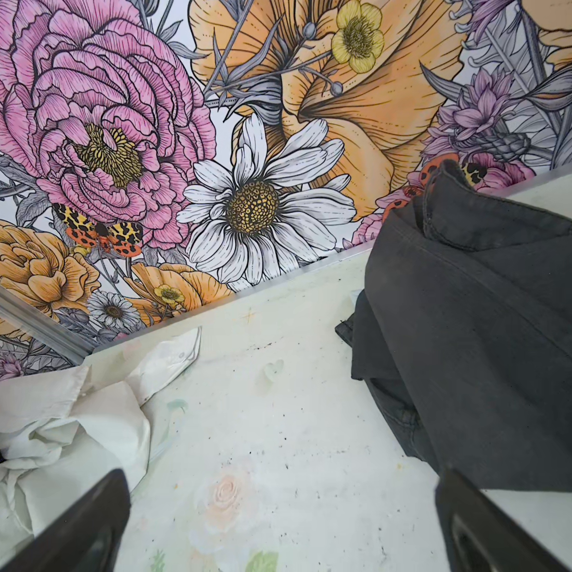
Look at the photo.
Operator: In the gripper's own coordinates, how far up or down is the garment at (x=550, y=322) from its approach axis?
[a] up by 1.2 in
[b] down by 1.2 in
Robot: b
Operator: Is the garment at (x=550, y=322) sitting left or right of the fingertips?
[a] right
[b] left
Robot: a
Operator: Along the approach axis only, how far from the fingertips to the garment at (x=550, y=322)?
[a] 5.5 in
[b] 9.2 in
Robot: a
